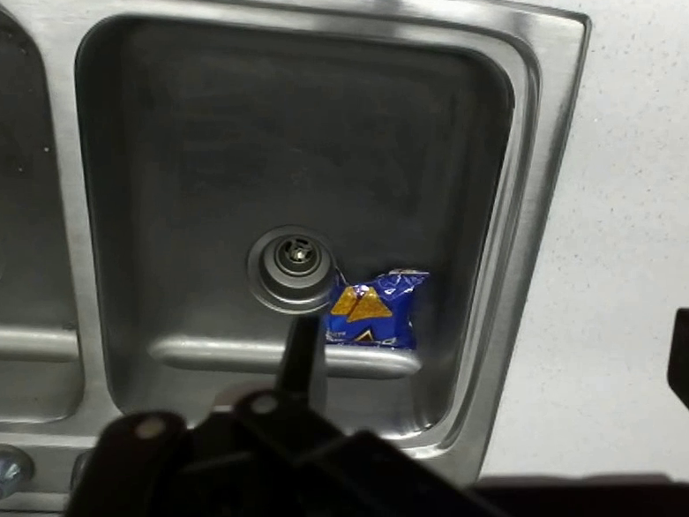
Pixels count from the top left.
Operator: I'm wondering how far the drain at pixel x=291, y=269 is from the crumpled blue snack bag at pixel x=385, y=321. (in centimeters) A rough figure will do. Leave out the unit.
Robot: 15
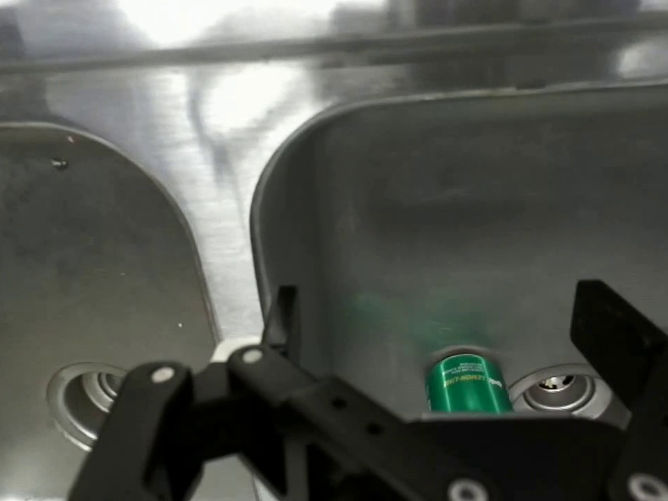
Operator: I'm wondering how far point x=309, y=206 is from the metal divider at pixel x=223, y=223. (in centimeters) A rough figure will do. Leave out the unit.
Robot: 9
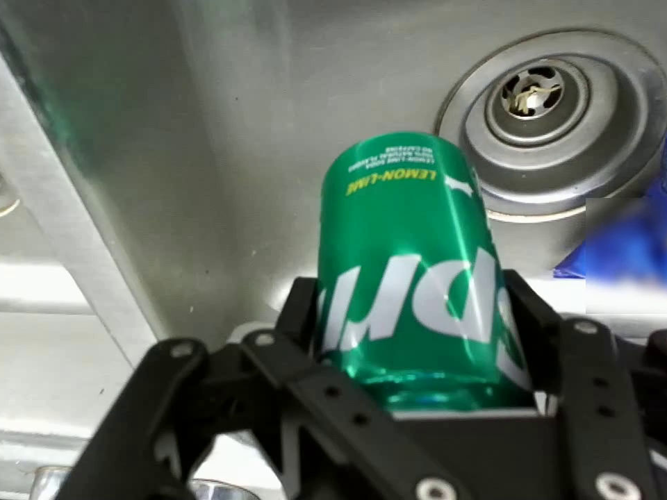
Operator: I'm wondering how far the can at pixel x=409, y=228 is from point x=105, y=212. (in centimeters) A rough figure will do. Leave out the unit.
Robot: 10
